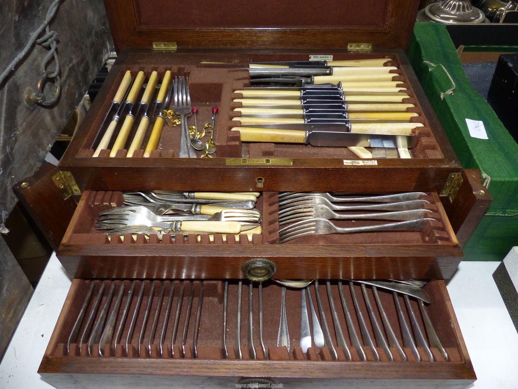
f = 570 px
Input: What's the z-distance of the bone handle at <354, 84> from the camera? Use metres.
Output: approximately 0.770 m
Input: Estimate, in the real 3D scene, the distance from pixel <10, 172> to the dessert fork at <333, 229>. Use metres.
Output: approximately 0.388 m
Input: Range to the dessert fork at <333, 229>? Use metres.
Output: approximately 0.681 m
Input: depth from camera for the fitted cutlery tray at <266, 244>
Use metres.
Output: approximately 0.635 m
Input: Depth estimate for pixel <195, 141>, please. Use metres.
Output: approximately 0.734 m
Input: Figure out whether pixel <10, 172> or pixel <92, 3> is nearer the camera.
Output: pixel <10, 172>
